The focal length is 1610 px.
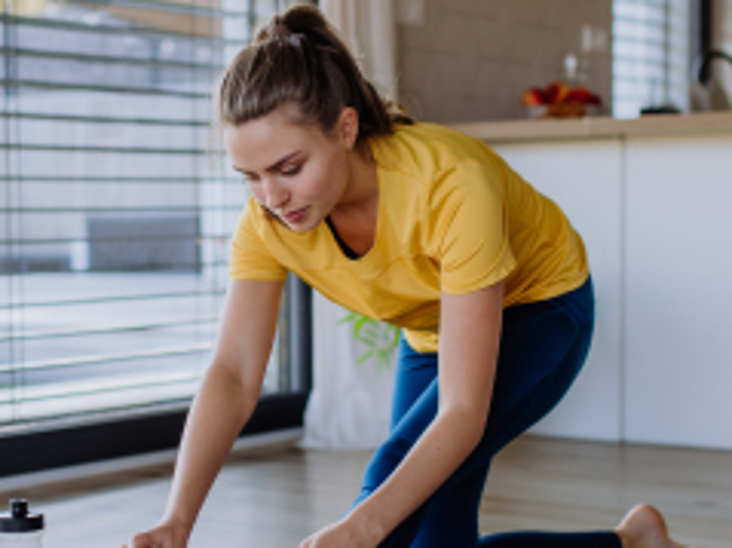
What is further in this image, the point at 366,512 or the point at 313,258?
the point at 313,258

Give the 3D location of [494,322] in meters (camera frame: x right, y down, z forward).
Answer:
(0.14, 0.06, 1.82)

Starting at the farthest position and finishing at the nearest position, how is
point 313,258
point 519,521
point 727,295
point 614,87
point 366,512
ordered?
point 614,87
point 727,295
point 519,521
point 313,258
point 366,512

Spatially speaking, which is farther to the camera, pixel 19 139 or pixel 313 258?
pixel 19 139

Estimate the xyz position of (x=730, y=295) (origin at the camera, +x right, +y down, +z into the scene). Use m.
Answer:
(0.91, 0.06, 4.08)

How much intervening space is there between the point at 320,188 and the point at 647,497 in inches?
72.7

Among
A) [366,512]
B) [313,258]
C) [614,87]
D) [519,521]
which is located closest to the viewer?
[366,512]

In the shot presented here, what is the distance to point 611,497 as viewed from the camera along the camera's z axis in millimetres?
3401

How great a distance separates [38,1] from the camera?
12.1ft

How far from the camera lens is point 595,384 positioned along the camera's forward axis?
4274 millimetres

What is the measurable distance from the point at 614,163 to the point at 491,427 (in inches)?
89.5

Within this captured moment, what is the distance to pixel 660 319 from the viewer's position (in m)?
4.19

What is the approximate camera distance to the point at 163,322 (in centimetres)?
408

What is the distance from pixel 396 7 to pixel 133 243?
1.12 m

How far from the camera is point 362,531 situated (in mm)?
1652

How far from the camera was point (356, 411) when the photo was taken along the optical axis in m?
4.13

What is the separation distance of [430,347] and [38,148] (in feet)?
5.67

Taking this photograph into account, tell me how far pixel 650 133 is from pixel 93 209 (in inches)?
55.6

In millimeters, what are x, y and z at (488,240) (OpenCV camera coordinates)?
(137, -37, 1816)

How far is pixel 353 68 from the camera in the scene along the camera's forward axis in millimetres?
1897

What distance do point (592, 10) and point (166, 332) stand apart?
226cm

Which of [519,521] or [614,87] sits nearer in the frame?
[519,521]

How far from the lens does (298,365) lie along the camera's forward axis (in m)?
4.42
